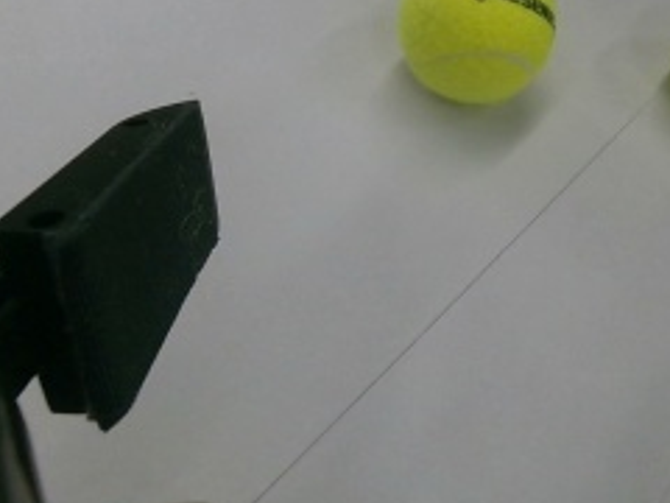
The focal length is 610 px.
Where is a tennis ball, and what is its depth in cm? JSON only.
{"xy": [475, 1], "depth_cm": 22.6}
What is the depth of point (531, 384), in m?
0.205
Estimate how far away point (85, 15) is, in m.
0.272
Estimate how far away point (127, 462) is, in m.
0.172
